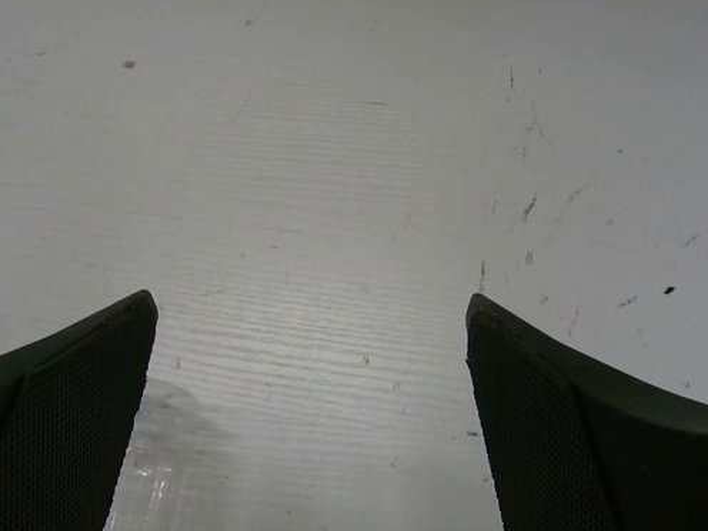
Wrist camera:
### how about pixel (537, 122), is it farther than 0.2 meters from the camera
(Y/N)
Y.

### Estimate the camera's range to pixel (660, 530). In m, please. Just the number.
0.065

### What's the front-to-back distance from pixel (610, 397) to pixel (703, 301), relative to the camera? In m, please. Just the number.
0.170

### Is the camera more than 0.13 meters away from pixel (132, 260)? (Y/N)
Y.

